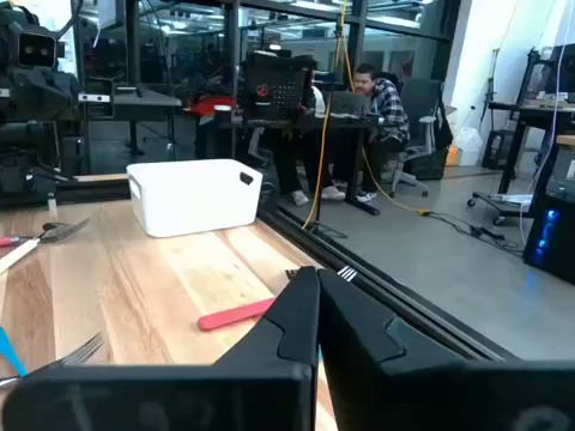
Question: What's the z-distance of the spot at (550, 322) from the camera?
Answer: It's 201.6 cm away.

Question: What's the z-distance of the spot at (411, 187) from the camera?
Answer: It's 427.3 cm away.

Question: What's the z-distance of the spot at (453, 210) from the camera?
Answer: It's 365.7 cm away.

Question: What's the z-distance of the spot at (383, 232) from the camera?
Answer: It's 298.8 cm away.

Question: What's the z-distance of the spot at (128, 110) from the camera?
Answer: It's 105.7 cm away.

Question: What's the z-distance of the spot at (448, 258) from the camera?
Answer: It's 266.7 cm away.

